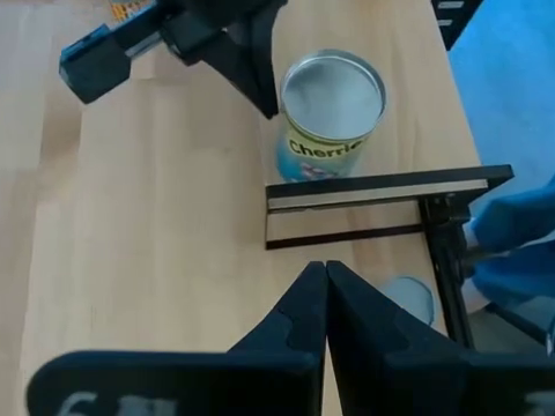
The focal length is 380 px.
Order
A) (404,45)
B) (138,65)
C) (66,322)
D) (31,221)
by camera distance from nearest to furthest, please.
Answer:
(404,45)
(66,322)
(31,221)
(138,65)

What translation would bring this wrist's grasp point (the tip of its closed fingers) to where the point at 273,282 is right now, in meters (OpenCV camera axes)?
(-0.017, 0.067, 0.329)

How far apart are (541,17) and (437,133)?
6.060 feet

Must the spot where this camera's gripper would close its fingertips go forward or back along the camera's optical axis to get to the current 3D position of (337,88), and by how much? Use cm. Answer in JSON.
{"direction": "forward", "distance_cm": 13.6}

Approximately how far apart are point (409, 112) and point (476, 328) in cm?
107.7

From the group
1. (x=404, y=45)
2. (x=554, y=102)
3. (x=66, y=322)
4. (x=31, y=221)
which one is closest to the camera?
(x=404, y=45)

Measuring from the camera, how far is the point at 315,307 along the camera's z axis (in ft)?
0.240

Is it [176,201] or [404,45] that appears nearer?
[404,45]

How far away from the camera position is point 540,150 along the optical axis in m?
1.421

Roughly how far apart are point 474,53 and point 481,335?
1150mm

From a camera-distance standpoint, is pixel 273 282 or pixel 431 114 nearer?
pixel 431 114

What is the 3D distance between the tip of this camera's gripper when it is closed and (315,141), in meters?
0.150

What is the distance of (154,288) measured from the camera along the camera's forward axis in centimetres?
43.1

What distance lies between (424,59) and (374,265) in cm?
23.4

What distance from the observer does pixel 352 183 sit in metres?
0.288

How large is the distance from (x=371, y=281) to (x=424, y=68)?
0.789 ft

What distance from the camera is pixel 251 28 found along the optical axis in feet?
0.717

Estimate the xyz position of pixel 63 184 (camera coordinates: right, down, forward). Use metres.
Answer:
(-0.265, -0.029, 0.467)

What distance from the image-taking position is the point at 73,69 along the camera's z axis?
0.612 feet

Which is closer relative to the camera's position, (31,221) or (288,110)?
(288,110)

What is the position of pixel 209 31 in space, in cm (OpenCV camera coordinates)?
(-3.7, -9.7, 20.7)

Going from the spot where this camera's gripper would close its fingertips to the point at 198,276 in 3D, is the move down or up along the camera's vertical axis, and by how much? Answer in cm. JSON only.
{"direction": "down", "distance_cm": 6.0}

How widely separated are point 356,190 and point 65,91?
1.431ft

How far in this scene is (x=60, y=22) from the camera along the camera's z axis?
0.548 metres

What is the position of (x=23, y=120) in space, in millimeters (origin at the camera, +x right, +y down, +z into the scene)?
(-331, -114, 494)

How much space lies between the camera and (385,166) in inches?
12.98

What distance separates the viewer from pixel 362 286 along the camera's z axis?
0.086m
